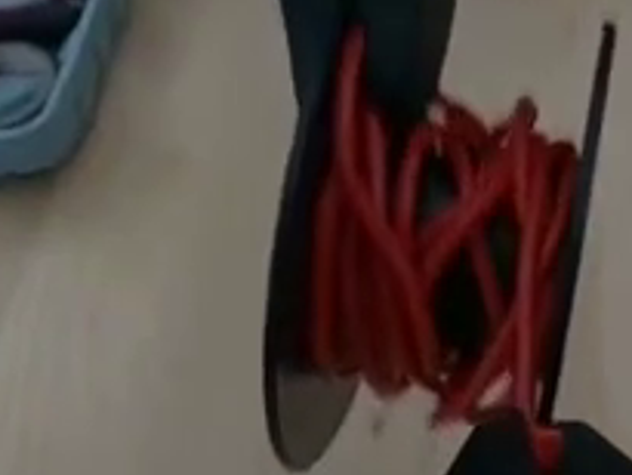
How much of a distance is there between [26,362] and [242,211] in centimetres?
7.7

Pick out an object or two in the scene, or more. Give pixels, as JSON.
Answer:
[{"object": "red wire", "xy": [525, 328]}]

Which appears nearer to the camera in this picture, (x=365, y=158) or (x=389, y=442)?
(x=365, y=158)

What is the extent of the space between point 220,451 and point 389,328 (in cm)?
14.8

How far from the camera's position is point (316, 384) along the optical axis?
0.139 metres

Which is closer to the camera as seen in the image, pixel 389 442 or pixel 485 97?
pixel 389 442

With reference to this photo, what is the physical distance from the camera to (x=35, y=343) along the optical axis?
0.302 meters

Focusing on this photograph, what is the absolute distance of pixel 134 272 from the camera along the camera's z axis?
0.313m

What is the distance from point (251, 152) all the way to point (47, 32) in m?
0.093

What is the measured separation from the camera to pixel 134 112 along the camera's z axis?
1.190 ft

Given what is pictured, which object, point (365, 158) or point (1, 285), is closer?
point (365, 158)

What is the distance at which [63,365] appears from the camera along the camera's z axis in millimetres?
295

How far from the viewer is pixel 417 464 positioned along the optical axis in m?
0.250

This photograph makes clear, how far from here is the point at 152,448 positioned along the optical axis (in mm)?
270

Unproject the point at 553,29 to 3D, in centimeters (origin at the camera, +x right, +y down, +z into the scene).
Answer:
(8.5, -7.4, 35.1)

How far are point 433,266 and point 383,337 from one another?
11 millimetres

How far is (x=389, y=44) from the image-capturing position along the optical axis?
0.127 meters

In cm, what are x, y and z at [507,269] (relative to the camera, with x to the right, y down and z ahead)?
(2.5, 0.4, 12.7)
